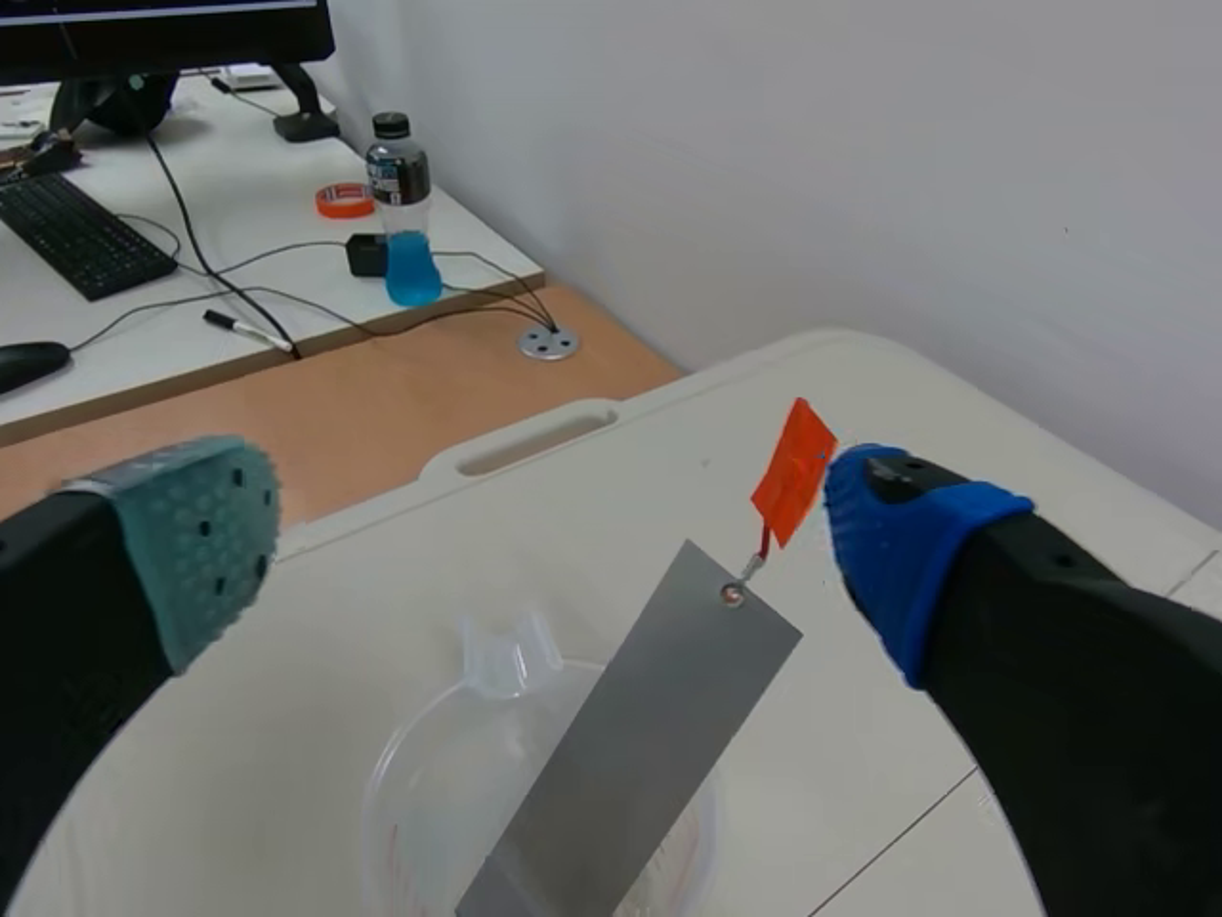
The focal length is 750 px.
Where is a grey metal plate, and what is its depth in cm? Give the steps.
Pixel: (640, 734)
Edges: (570, 726), (688, 801)
Size in the image = √((688 - 570)² + (801 - 726)²) = 140 px
True size ≈ 4.2 cm
Distance = focal length · true size / size in the image = 750 · 4.2 / 140 = 22.5 cm
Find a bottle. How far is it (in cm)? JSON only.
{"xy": [398, 213], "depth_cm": 88.1}
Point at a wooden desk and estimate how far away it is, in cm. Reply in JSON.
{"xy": [289, 409], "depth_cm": 79.7}
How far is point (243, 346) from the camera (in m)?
0.859
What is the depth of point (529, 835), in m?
0.231
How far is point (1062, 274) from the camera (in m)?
0.499
